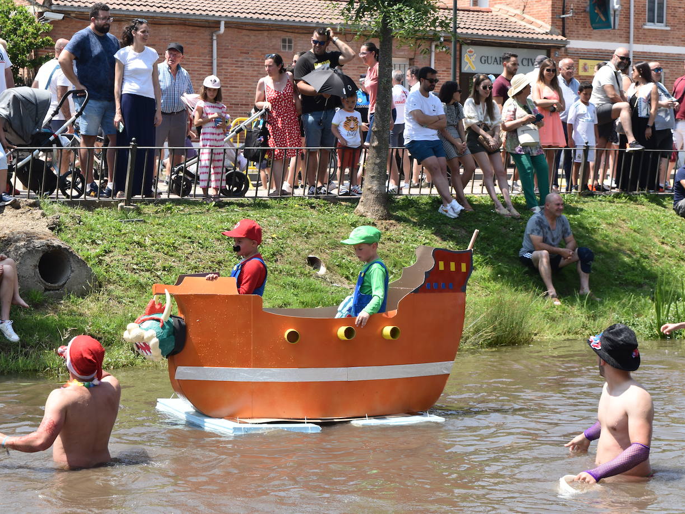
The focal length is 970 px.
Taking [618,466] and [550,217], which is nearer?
[618,466]

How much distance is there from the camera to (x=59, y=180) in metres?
13.9

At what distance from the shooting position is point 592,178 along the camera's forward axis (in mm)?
18450

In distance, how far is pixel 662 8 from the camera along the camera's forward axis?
3784 centimetres

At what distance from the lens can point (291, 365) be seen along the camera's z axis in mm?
8444

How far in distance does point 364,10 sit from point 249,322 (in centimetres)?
805

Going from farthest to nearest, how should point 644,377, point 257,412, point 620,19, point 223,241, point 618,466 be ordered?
1. point 620,19
2. point 223,241
3. point 644,377
4. point 257,412
5. point 618,466

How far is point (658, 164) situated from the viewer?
61.4ft

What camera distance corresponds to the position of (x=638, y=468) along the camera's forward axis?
6.81 meters

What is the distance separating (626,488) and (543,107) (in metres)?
10.9

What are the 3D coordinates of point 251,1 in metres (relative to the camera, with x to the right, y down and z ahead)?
(-2.90, -8.15, 31.12)

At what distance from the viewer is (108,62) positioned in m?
14.0

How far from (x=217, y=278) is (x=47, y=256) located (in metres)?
3.67

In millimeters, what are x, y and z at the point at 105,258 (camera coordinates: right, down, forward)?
(-3003, 25, 12320)

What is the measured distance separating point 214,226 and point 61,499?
7529 millimetres

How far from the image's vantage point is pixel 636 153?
18.5 meters

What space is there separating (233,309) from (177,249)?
4890mm

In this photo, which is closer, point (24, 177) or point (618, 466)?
point (618, 466)

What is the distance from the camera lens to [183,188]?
14994mm

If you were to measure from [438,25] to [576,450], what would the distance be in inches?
365

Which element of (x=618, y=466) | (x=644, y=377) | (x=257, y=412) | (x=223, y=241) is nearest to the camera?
(x=618, y=466)

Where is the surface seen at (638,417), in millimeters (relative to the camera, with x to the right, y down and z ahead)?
(1942, 1054, 6392)
